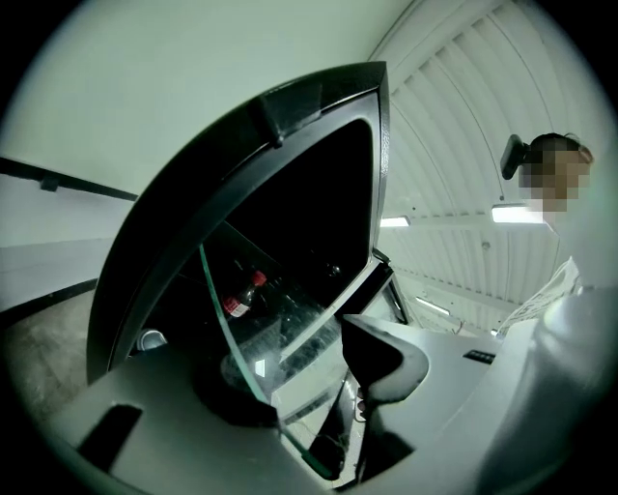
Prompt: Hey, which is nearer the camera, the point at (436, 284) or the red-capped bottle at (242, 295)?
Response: the red-capped bottle at (242, 295)

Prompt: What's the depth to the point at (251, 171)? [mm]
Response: ~58 mm

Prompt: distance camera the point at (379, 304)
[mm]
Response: ~387 mm

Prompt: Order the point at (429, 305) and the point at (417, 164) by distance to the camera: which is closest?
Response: the point at (417, 164)

